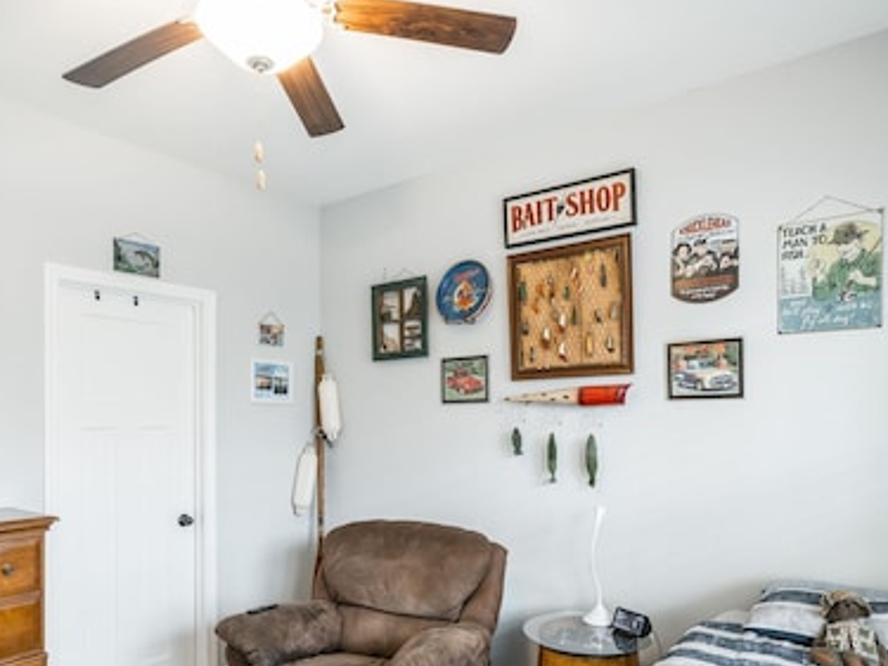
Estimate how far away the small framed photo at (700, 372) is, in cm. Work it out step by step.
Opposite edges: (666, 368), (744, 368)
True size ≈ 31.7 cm
Size in the image = 744 - 666 = 78 px
Focal length ≈ 680 px
Distance from the camera = focal length · true size / size in the image = 680 · 31.7 / 78 = 276.4 cm
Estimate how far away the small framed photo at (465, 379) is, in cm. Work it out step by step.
Opposite edges: (440, 379), (489, 379)
True size ≈ 25.6 cm
Size in the image = 489 - 440 = 49 px
Distance from the camera = focal length · true size / size in the image = 680 · 25.6 / 49 = 355.3 cm
